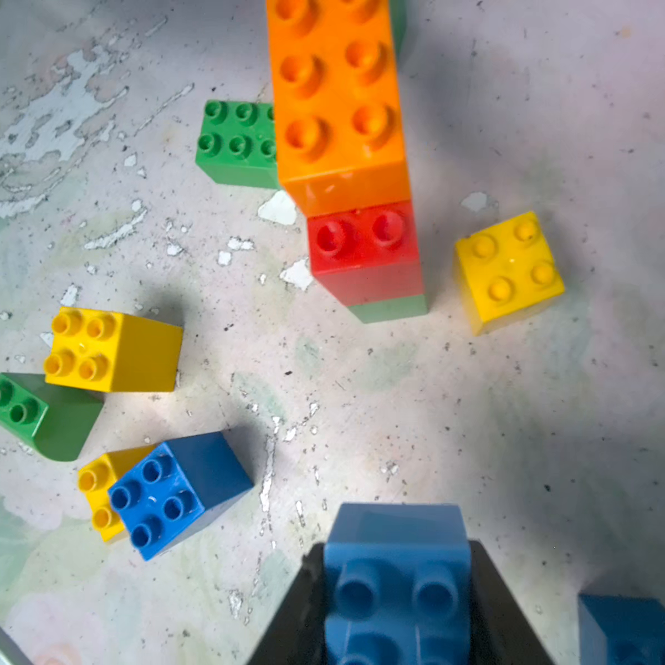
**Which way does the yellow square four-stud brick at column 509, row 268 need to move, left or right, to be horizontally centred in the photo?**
Left.

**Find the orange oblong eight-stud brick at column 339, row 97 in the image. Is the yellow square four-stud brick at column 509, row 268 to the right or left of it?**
Right.

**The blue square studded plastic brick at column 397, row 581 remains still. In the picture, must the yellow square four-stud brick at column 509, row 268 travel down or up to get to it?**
Down.

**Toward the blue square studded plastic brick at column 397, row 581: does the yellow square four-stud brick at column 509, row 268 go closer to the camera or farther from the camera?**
Closer.

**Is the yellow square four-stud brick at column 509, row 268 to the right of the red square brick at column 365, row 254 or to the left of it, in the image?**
Right.

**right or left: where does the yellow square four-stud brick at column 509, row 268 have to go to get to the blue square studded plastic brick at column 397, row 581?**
Left.

